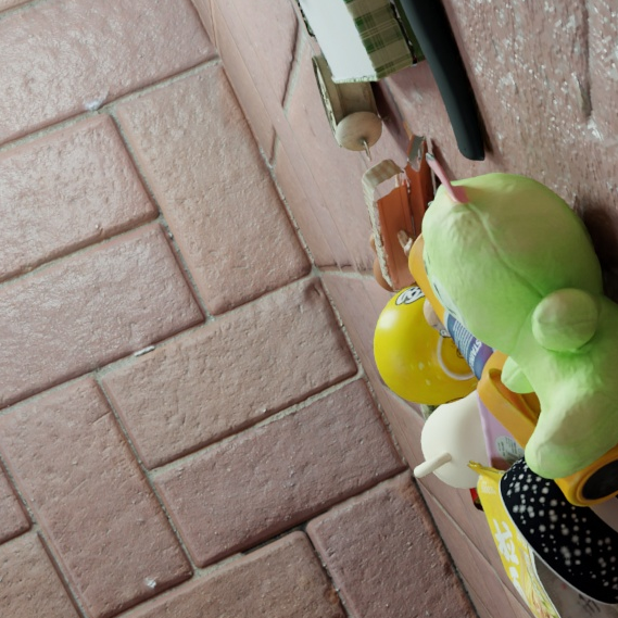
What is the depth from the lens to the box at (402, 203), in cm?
91.3
